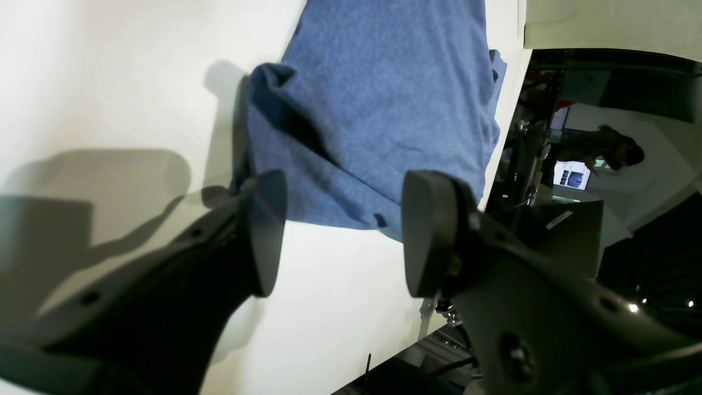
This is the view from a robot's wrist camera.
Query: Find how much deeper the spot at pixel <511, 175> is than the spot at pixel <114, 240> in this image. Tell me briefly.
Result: Roughly 0.846 meters.
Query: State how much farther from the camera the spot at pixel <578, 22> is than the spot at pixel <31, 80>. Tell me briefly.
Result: by 0.549 meters
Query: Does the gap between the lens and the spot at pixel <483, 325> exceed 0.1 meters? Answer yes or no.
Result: No
